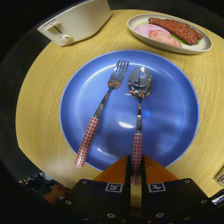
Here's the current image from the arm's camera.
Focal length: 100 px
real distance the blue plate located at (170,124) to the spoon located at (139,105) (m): 0.06
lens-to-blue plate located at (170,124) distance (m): 0.13
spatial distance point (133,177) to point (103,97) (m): 0.14
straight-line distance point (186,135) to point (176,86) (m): 0.08
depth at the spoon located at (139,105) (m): 0.14
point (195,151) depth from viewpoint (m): 0.12
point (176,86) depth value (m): 0.12
